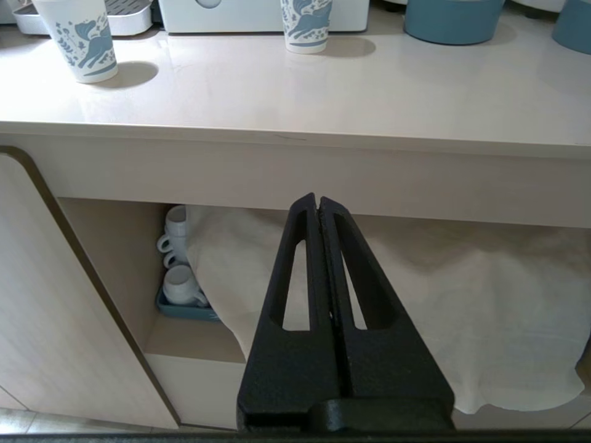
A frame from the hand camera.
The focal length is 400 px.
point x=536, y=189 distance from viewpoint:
39.2 centimetres
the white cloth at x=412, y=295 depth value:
66.0 centimetres
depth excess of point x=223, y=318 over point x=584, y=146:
34.8 centimetres
